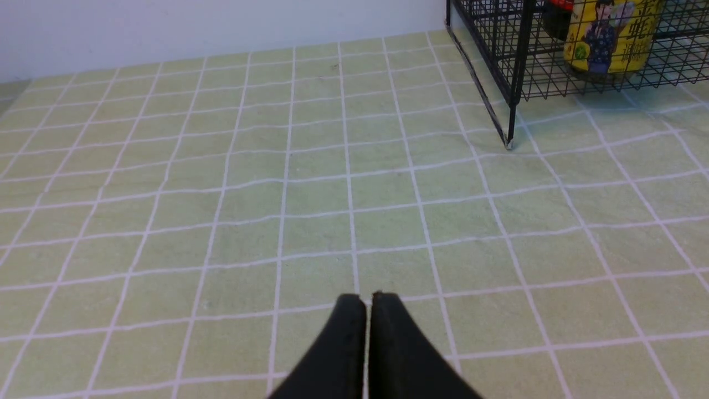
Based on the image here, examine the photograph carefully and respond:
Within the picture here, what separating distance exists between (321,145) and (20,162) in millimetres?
265

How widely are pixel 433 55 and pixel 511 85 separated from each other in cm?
16.9

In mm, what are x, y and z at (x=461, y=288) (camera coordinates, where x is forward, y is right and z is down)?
(299, 63, 50)

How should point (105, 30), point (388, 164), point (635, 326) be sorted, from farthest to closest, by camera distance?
1. point (105, 30)
2. point (388, 164)
3. point (635, 326)

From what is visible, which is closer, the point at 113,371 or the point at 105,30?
the point at 113,371

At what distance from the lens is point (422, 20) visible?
551 millimetres

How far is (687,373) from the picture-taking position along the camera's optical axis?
25.0cm

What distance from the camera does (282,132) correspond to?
1.434 ft

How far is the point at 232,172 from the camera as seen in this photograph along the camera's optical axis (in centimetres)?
40.2

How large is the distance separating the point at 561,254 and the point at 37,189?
15.72 inches

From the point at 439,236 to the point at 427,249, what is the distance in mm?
14

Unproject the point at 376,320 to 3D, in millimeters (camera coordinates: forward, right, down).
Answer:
(101, 4, 23)

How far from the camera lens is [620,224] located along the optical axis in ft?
1.07

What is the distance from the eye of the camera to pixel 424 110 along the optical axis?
444 millimetres

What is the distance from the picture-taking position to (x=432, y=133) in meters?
0.42

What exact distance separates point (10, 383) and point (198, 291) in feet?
0.36

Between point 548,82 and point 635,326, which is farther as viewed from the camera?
point 548,82

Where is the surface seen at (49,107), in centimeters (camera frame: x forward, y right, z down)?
(50.5, -30.9, -9.9)

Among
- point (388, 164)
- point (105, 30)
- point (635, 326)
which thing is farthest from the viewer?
point (105, 30)

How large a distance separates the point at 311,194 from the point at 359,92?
148mm

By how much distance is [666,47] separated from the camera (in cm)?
48.4

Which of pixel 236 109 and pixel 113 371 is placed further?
pixel 236 109

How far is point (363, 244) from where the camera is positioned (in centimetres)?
33.2
